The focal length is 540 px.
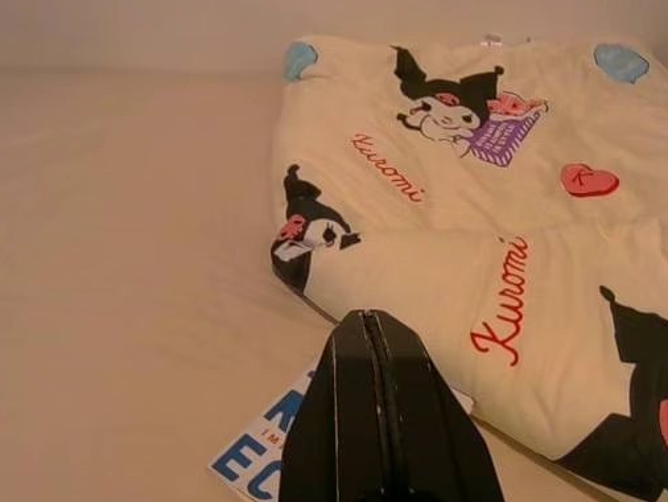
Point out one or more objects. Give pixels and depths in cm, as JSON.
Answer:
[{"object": "folded blanket", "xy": [534, 251], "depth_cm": 53.4}, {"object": "book", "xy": [264, 456], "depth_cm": 42.7}]

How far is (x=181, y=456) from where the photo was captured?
1.409 ft

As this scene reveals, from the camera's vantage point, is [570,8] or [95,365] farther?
[570,8]

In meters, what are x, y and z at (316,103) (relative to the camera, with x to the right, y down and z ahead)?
(-0.026, -0.211, 0.783)

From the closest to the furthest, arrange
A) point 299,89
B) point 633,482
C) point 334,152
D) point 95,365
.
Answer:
point 633,482
point 95,365
point 334,152
point 299,89

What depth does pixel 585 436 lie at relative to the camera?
42.0 cm

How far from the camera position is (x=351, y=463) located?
0.071 m

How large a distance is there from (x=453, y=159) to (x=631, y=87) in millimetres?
335

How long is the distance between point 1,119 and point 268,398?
658 mm

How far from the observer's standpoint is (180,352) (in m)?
0.504

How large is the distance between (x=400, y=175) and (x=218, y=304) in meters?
0.285

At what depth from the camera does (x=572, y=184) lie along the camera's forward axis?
70.0cm

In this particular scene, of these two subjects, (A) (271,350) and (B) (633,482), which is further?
(A) (271,350)

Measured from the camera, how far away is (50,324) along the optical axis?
20.60 inches

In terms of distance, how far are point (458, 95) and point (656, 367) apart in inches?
20.40

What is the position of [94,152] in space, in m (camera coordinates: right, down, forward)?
(-0.339, -0.139, 0.762)

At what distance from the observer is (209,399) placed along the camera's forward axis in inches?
18.44

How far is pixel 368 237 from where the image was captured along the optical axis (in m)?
0.532
